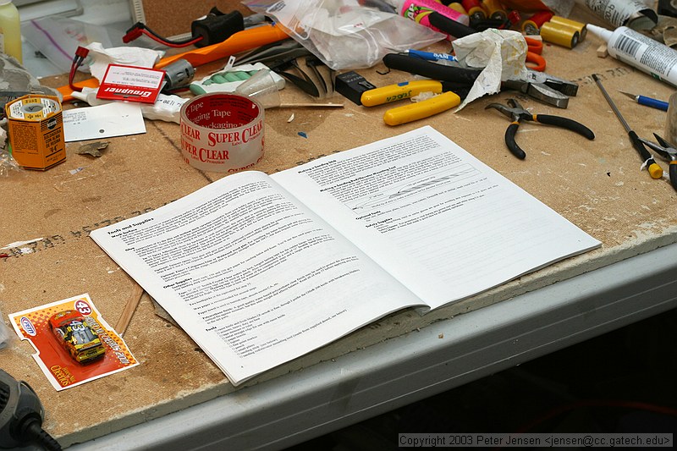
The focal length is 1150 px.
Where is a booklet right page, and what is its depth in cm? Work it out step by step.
Pixel: (434, 215)
Opposite edges: (274, 174), (597, 245)
Size in the image = √((597 − 274)² + (245 − 174)²) = 331 px
Real size ≈ 34.9 cm
Distance = focal length × real size / size in the image = 1150 × 34.9 / 331 = 121.3 cm
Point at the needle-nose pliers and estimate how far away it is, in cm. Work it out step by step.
Pixel: (539, 118)
Opposite edges: (484, 108), (591, 130)
Size in the image = √((591 − 484)² + (130 − 108)²) = 109 px
Real size ≈ 13.2 cm
Distance = focal length × real size / size in the image = 1150 × 13.2 / 109 = 139.3 cm
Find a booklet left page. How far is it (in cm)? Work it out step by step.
Pixel: (251, 273)
Opposite edges: (91, 233), (416, 304)
Size in the image = √((416 − 91)² + (304 − 233)²) = 333 px
Real size ≈ 32.2 cm
Distance = focal length × real size / size in the image = 1150 × 32.2 / 333 = 111.2 cm
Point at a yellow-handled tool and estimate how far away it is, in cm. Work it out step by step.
Pixel: (411, 107)
Opposite edges: (361, 101), (459, 98)
Size in the image = √((459 − 361)² + (101 − 98)²) = 98 px
Real size ≈ 12.0 cm
Distance = focal length × real size / size in the image = 1150 × 12.0 / 98 = 140.8 cm
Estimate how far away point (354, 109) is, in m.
1.407
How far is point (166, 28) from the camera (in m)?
1.556
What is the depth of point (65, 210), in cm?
120.2
